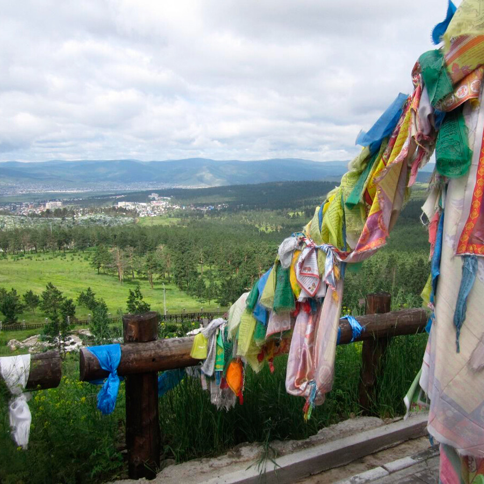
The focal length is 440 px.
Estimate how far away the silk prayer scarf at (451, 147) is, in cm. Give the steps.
Opposite edges: (454, 110), (454, 178)
Real size ≈ 21.8 cm
Apparent size = 178 - 110 = 68 px
Depth = focal length · real size / apparent size = 440 · 21.8 / 68 = 141.1 cm
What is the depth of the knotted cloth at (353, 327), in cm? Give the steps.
Opposite edges: (351, 315), (351, 342)
Real size ≈ 18.9 cm
Apparent size = 342 - 315 = 27 px
Depth = focal length · real size / apparent size = 440 · 18.9 / 27 = 308.0 cm
